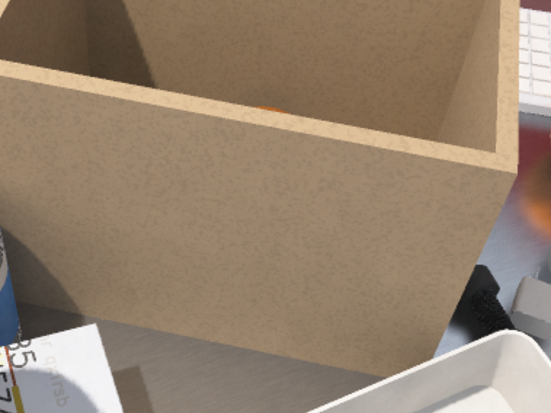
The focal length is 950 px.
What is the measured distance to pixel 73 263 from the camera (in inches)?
24.30

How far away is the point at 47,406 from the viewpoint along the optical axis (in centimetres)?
54.2

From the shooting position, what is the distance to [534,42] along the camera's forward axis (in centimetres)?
87.6

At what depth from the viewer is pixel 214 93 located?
74.3cm

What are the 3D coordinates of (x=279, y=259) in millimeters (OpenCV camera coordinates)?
(3, 32, 576)

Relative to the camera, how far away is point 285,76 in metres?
0.717

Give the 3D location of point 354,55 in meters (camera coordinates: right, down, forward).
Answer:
(0.056, -0.109, 0.692)

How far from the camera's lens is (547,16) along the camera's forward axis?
90.3 cm

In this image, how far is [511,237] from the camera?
2.459 ft

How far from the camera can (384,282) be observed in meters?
0.576

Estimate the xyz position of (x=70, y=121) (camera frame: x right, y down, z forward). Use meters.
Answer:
(-0.112, -0.046, 0.514)

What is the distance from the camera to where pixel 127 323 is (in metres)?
0.662
